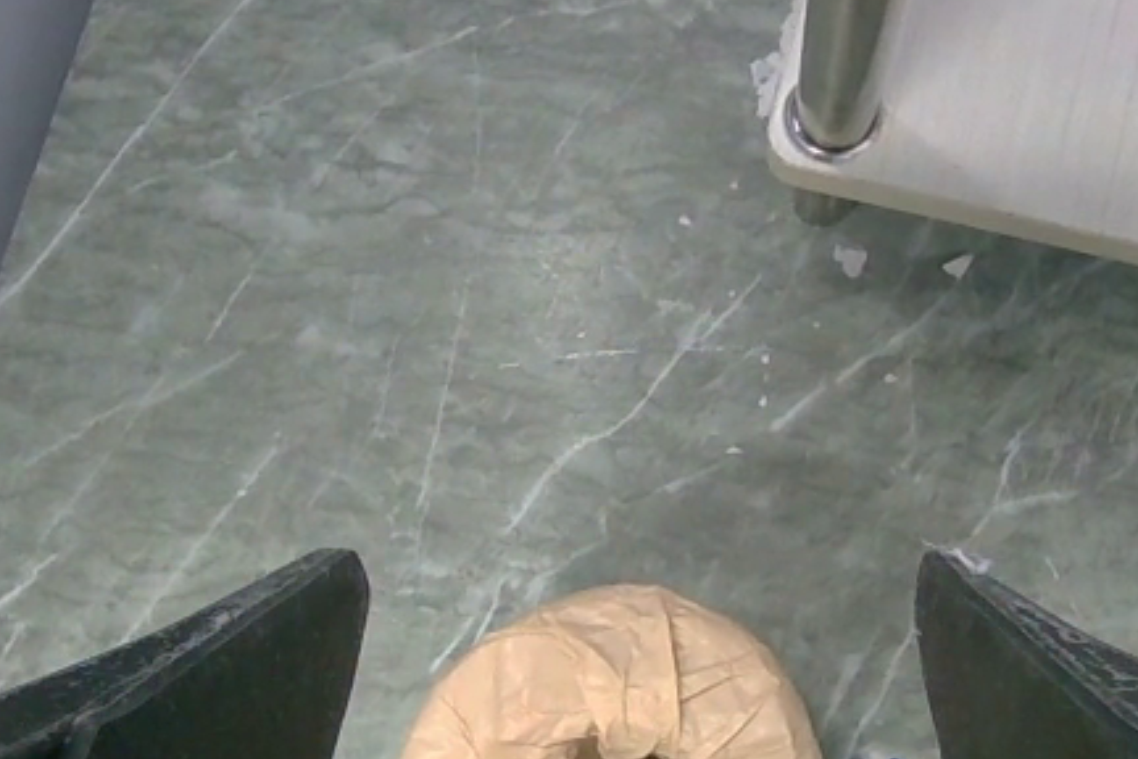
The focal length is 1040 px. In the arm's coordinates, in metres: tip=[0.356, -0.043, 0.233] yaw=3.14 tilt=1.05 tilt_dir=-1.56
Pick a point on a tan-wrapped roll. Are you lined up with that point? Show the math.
Tan-wrapped roll: pixel (617, 678)
Spot straight below the gripper: (701, 601)
Offset right in the image ≈ -0.019 m
Offset up in the image ≈ -0.018 m
Image right, in the arm's axes = (cos(yaw), sin(yaw)) = (cos(3.14), sin(3.14)) = (-1.000, 0.002)
Image up, in the arm's axes = (-sin(yaw), cos(yaw)) = (-0.002, -1.000)
Move = offset right · image right + offset up · image up = -0.019 · (-1.000, 0.002) + (-0.018) · (-0.002, -1.000) = (0.019, 0.018) m
Target = tip + move = (0.356, -0.043) + (0.019, 0.018) = (0.375, -0.025) m
Distance to move = √(0.019² + 0.018²) = 0.026 m
Lined up (within 0.02 m)? 0.026 ≥ 0.02, so no
